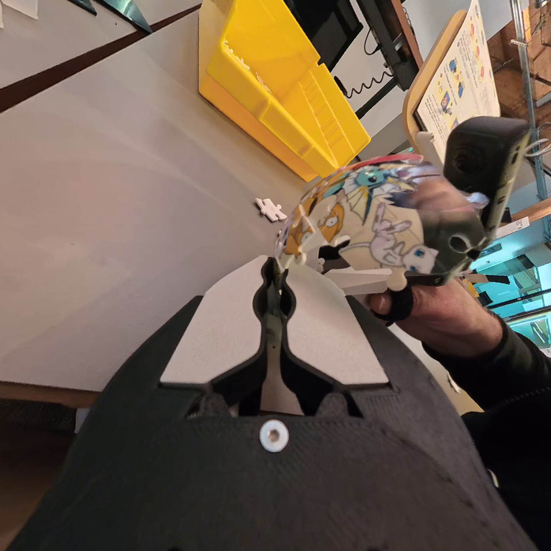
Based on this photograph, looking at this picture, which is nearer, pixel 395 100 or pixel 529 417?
pixel 529 417

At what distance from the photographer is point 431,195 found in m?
0.08

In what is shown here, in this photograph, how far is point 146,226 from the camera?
0.13 metres

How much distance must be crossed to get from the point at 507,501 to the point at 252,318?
0.24 meters

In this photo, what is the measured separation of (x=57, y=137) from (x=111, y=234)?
58 millimetres

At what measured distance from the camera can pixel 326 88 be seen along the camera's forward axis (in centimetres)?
40.3

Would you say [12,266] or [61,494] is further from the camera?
[12,266]

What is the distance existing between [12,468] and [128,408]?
0.162ft

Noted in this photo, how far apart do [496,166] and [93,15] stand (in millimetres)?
345

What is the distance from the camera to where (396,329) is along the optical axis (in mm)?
345

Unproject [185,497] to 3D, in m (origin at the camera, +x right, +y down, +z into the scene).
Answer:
(-0.016, 0.039, 0.041)

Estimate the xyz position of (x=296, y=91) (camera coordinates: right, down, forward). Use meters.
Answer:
(0.042, -0.363, 0.456)

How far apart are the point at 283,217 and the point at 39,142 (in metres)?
0.18

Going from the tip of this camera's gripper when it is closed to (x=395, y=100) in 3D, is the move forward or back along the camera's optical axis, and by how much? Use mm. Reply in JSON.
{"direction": "forward", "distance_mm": 3761}

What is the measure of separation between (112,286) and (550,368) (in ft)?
1.31

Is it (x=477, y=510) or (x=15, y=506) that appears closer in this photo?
(x=477, y=510)

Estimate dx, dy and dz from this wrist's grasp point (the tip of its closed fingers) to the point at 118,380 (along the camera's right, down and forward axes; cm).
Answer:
(-4.3, 3.9, -7.9)

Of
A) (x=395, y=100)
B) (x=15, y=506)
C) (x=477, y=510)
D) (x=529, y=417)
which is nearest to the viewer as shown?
(x=477, y=510)

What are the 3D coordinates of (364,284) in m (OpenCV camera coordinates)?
(0.065, 0.007, 0.169)

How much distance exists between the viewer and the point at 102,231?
11.1cm

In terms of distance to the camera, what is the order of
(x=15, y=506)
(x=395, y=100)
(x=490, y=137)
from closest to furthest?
(x=15, y=506), (x=490, y=137), (x=395, y=100)

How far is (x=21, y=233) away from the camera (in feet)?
0.29

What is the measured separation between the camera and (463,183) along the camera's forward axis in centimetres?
18.5

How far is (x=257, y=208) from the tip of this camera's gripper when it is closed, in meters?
0.10

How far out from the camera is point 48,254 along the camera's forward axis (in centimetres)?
9.1

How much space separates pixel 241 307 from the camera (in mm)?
89

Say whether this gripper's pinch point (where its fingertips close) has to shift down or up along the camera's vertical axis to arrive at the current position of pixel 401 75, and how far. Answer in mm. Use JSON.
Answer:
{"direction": "up", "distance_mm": 1267}
